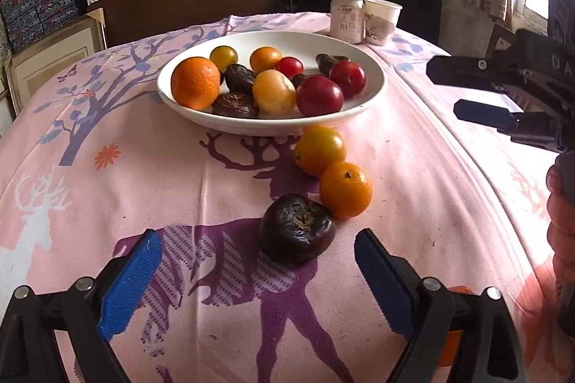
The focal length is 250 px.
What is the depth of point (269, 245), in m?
0.134
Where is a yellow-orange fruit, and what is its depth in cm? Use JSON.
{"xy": [320, 150], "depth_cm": 16.7}
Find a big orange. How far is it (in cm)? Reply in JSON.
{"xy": [195, 83], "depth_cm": 18.7}
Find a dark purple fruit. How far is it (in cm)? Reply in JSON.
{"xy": [295, 228], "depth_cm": 13.5}
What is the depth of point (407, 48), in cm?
37.2
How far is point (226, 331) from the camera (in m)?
0.113
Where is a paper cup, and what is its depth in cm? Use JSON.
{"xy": [380, 20], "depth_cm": 35.6}
